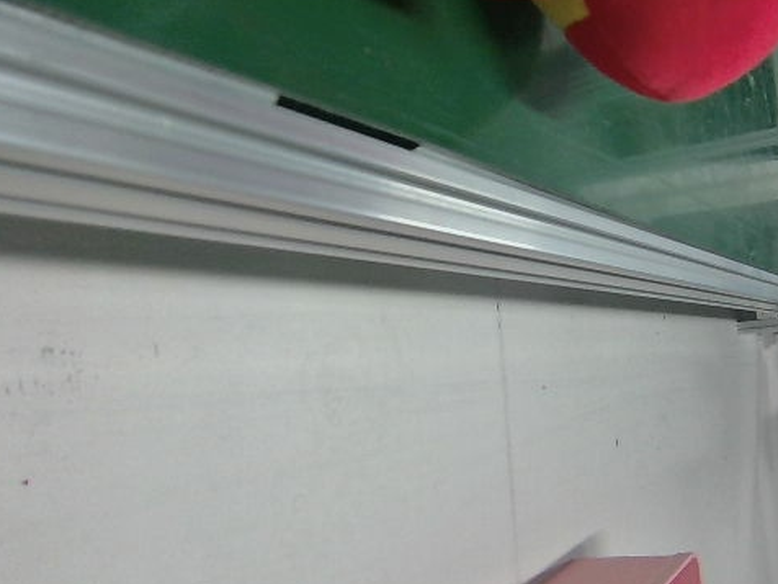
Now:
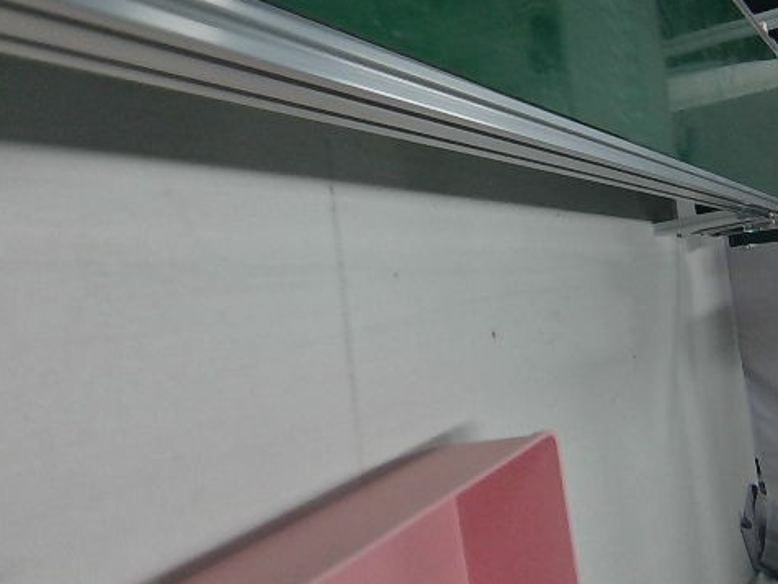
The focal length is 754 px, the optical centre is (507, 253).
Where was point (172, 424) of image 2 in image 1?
[382, 543]
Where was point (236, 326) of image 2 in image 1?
[429, 444]
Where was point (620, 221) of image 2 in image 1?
[712, 322]
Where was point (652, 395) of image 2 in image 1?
[739, 497]
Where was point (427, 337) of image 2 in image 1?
[567, 448]
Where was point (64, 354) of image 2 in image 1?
[308, 478]
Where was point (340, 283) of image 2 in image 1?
[504, 398]
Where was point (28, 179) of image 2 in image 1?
[289, 314]
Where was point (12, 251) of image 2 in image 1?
[275, 382]
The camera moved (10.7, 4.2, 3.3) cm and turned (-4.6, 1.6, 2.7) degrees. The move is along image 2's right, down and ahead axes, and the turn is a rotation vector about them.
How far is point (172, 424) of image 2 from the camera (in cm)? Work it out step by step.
In image 1: (382, 543)
Lens distortion: small
Corrected for the turn = (382, 543) rotated by (4.6, -1.6, -2.7) degrees = (376, 483)
Shift in x = 376 - 172 = 204 px
Pixels from centre = 376 - 507 = -131 px
Depth = (focal length * move right - pixels from centre * move ahead) / shift = (754 * 10.7 - (-131) * 3.3) / 204 = (8067.8 - (-432.3)) / 204 = 8500.1 / 204 = 41.7 cm
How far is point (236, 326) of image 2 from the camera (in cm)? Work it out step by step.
In image 1: (429, 444)
Lens distortion: small
Corrected for the turn = (429, 444) rotated by (4.6, -1.6, -2.7) degrees = (417, 385)
Shift in x = 417 - 236 = 181 px
Pixels from centre = 417 - 507 = -90 px
Depth = (focal length * move right - pixels from centre * move ahead) / shift = (754 * 10.7 - (-90) * 3.3) / 181 = (8067.8 - (-297)) / 181 = 8364.8 / 181 = 46.2 cm
